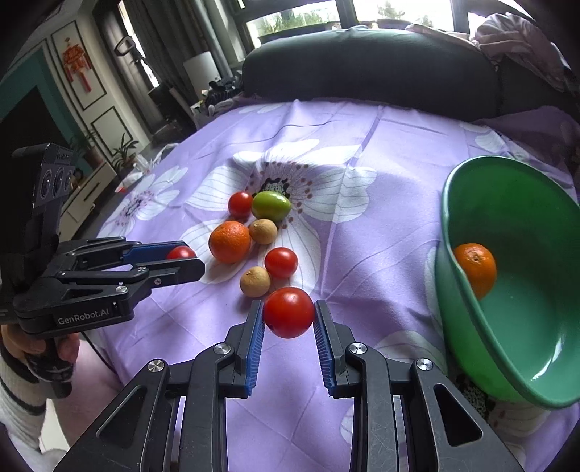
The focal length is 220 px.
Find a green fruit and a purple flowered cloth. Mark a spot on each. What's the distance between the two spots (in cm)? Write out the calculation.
Green fruit: pixel (270, 205), depth ≈ 22.5 cm
Purple flowered cloth: pixel (361, 173), depth ≈ 21.0 cm
Difference across the image ≈ 9.8 cm
Depth difference = 22.5 - 21.0 = 1.5 cm
Distance = sqrt(difference across the image^2 + depth difference^2) = sqrt(9.8^2 + 1.5^2) = 9.9 cm
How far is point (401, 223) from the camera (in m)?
0.165
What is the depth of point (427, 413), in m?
0.042
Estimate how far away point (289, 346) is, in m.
0.151
